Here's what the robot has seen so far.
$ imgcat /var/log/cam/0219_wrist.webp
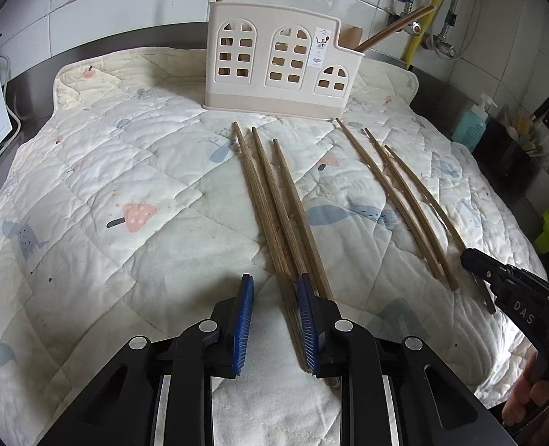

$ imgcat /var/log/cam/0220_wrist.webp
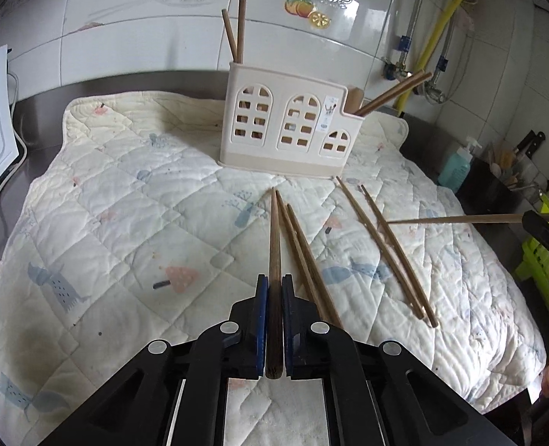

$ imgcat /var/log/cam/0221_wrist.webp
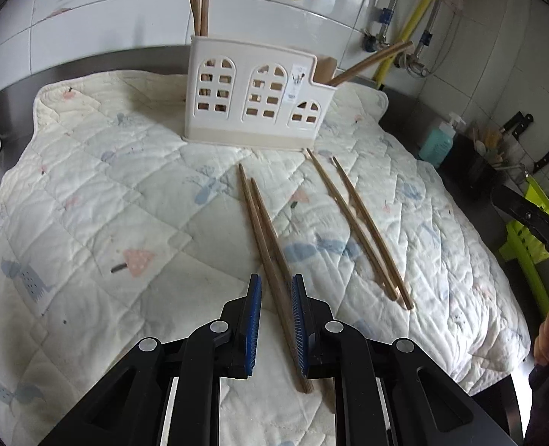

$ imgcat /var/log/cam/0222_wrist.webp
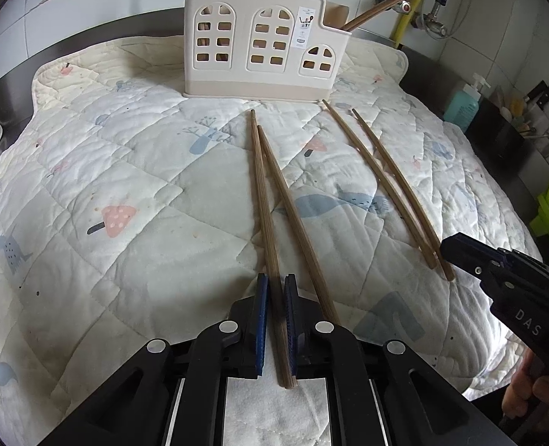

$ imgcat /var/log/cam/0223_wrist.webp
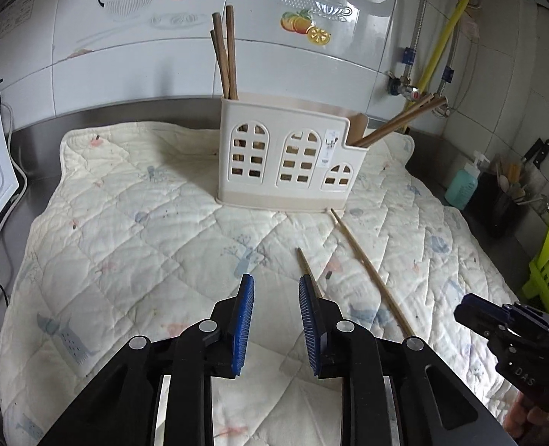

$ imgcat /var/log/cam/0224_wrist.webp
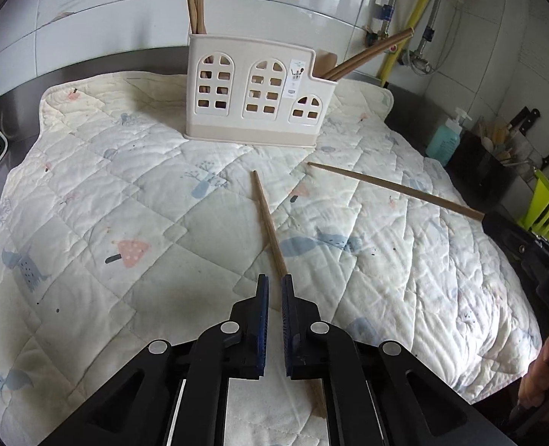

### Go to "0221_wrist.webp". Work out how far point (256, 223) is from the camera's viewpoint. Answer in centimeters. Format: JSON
{"estimate_cm": 21.8}

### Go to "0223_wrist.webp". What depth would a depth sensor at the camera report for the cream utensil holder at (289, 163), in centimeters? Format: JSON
{"estimate_cm": 28.1}

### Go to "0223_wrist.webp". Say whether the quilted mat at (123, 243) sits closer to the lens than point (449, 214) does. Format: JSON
{"estimate": true}

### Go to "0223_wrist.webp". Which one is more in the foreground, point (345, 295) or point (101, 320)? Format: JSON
{"estimate": "point (101, 320)"}

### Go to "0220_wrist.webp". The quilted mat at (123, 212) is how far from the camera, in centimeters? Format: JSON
{"estimate_cm": 21.2}

